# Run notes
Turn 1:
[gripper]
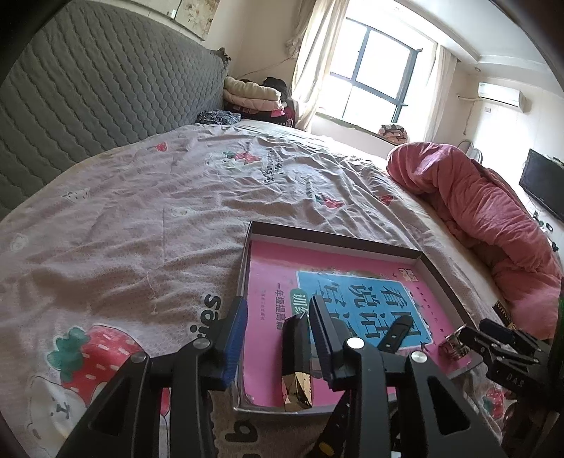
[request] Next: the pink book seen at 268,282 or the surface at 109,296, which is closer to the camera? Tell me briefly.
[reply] The surface at 109,296, I think.
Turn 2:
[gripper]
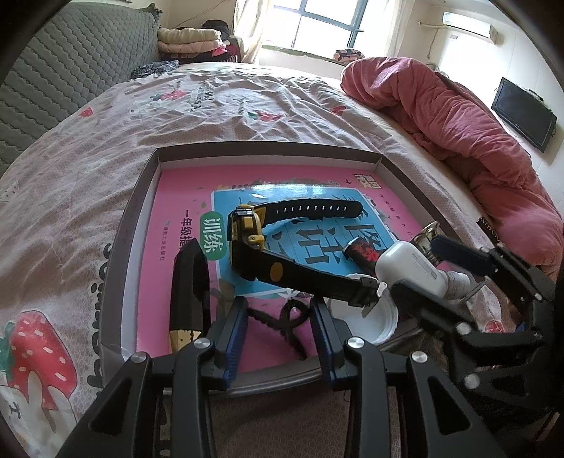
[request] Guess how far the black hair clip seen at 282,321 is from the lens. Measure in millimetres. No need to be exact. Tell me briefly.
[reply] It's about 115 mm away.
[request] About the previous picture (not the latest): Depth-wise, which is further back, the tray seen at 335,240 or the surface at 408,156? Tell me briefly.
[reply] The surface at 408,156 is further away.
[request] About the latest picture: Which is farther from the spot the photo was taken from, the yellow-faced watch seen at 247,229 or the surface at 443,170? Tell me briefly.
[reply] That would be the surface at 443,170.
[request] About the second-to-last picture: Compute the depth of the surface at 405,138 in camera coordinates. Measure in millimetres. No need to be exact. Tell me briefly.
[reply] That's 2378 mm.
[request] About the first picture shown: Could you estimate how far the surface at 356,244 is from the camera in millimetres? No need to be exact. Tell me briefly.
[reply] Its depth is about 310 mm.
